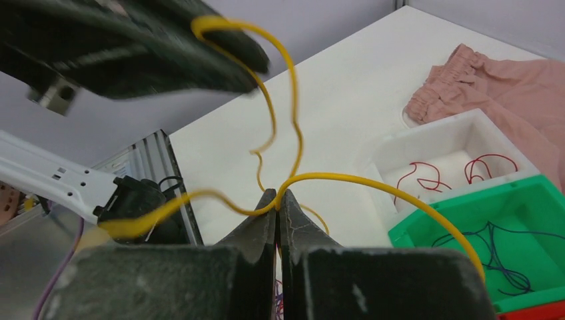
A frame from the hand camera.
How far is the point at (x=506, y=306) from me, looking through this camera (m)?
Roughly 0.265 metres.
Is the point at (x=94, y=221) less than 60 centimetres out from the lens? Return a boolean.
true
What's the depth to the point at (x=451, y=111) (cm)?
That's 44.6 centimetres.
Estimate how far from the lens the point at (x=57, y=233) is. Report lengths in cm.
I'd say 59.2 centimetres.
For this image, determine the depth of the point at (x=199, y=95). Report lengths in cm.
It's 71.0 centimetres away.
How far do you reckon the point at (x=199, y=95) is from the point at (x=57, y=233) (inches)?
Around 16.7 inches, point to point.
